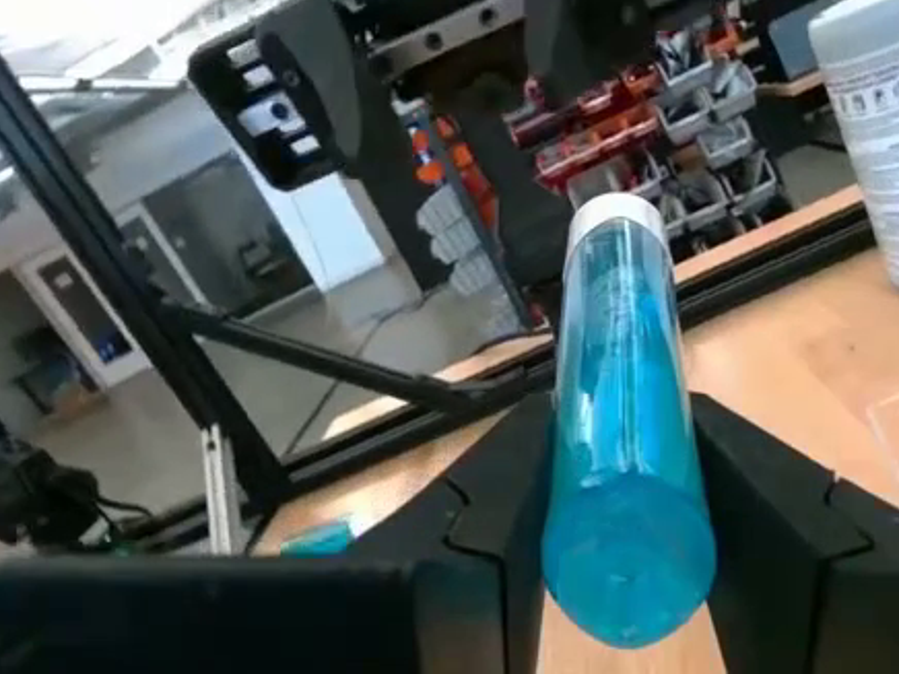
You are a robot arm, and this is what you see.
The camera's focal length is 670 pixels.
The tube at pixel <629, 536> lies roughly 1.4 inches from the fingertips.
